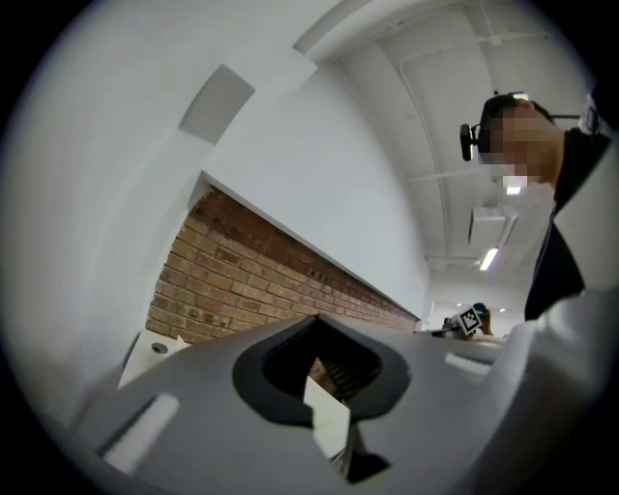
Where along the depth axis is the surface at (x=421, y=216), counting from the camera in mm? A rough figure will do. Maybe 2278mm.
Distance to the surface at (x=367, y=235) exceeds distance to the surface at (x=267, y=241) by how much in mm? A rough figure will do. It's 315mm farther away.
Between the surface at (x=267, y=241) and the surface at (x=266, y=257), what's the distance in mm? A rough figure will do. It comes to 84mm.
